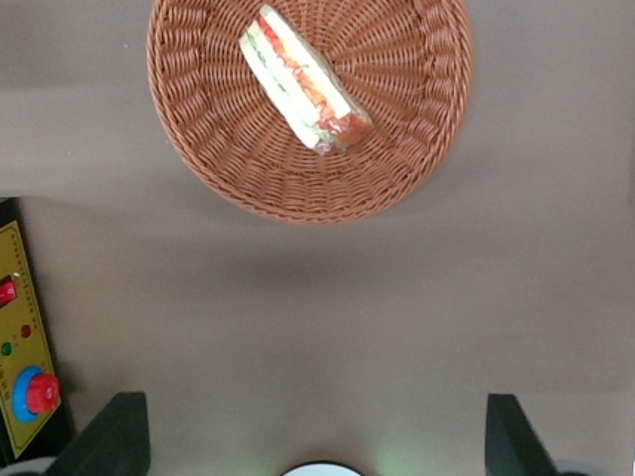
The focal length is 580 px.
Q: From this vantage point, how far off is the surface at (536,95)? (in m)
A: 0.557 m
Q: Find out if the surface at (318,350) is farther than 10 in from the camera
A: yes
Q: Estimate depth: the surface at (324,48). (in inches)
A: 21.6 in
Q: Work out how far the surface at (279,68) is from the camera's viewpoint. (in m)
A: 0.497 m
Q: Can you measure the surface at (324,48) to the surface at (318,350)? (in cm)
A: 34.0 cm
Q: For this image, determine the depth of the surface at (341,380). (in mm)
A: 691 mm
